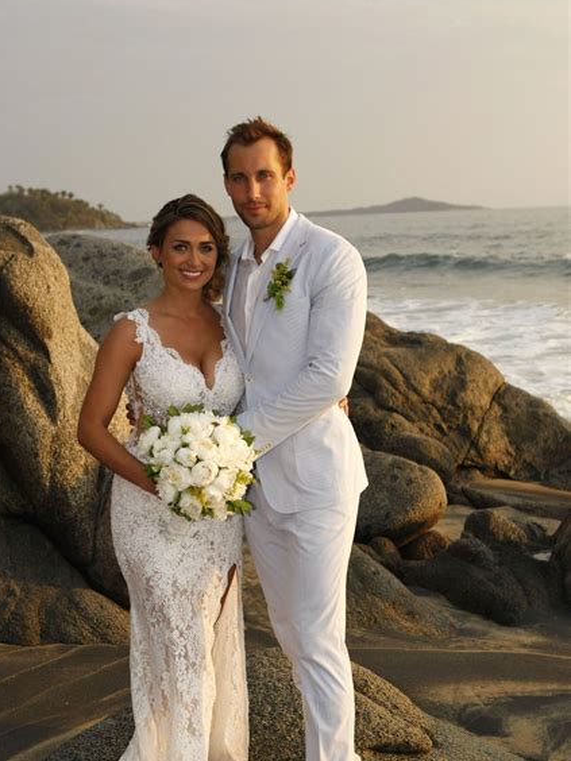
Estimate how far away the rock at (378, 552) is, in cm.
1032.0
